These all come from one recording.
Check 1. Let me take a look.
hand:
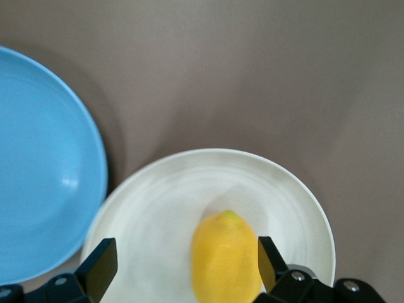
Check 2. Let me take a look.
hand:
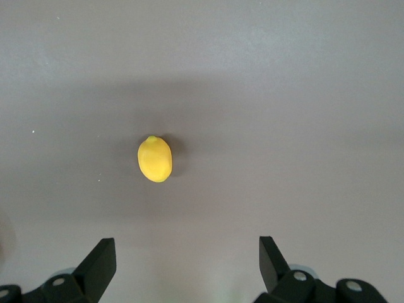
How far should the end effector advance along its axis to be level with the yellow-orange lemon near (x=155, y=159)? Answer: 27.8 centimeters ahead.
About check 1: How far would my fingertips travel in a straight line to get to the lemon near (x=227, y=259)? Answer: About 4.5 centimeters.
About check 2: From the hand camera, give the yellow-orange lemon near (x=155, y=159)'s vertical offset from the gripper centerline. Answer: Move 1.5 centimeters up.
